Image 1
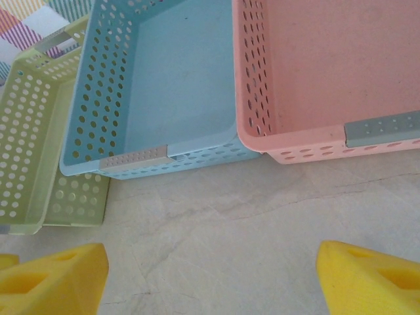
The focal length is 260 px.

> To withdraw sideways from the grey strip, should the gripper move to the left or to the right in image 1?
left
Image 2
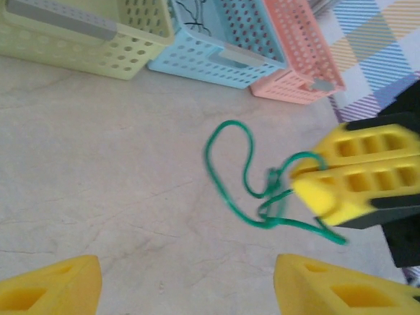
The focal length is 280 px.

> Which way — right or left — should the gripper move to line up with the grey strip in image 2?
left
